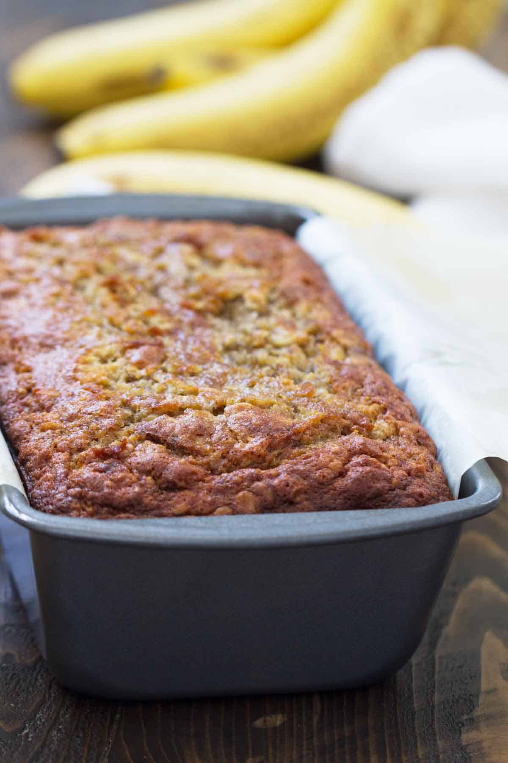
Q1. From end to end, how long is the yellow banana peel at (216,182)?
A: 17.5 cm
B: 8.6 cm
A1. A: 17.5 cm

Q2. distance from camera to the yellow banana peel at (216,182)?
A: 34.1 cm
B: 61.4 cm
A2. B: 61.4 cm

